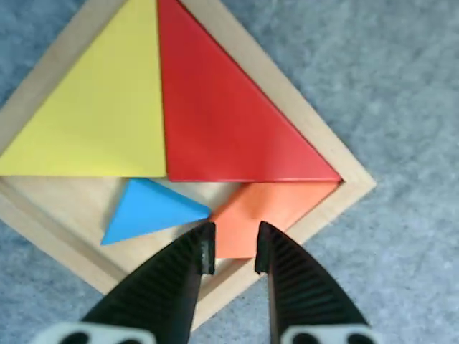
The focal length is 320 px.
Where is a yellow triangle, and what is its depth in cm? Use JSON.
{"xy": [100, 115], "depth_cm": 11.9}
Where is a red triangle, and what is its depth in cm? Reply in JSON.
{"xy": [222, 115], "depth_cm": 11.8}
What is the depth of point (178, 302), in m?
0.09
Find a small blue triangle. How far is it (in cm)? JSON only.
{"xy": [147, 209], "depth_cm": 13.1}
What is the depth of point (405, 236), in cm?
14.9
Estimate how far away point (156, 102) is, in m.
0.12
